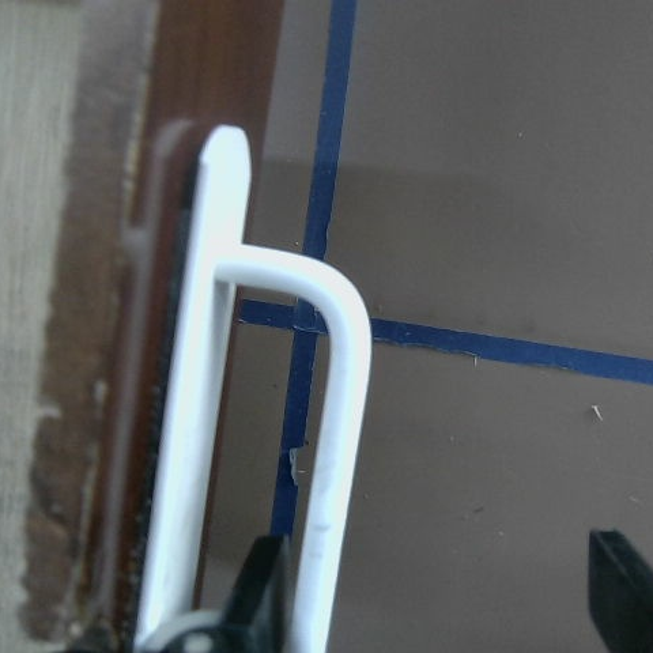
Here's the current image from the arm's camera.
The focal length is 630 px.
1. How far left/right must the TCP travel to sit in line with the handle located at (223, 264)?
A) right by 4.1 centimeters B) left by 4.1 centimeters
B)
